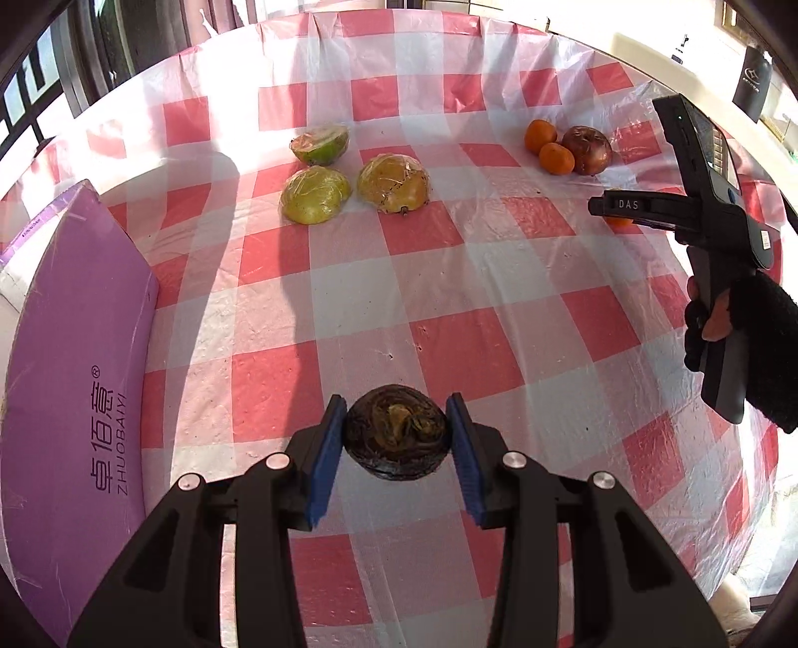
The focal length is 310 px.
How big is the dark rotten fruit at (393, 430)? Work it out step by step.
Real span ≈ 3.9 cm
Endpoints: (356, 401), (438, 466)
Apparent span = √((438 − 356)² + (466 − 401)²) = 105 px
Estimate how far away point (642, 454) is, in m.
0.141
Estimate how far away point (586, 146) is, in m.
0.253
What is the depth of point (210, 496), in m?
0.065
